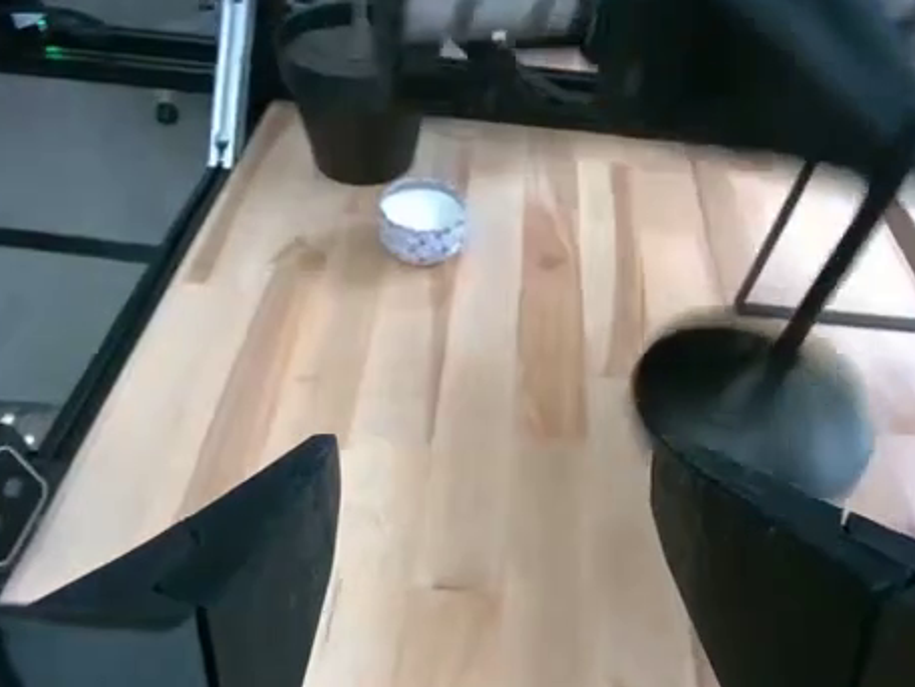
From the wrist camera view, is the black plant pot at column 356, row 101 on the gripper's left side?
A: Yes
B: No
A
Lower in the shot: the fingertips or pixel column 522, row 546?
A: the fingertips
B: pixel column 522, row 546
B
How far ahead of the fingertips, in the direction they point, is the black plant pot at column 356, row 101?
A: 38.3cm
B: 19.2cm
A
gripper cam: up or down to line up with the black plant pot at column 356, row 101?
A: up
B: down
A
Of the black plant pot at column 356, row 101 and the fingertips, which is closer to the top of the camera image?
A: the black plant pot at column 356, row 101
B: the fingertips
A
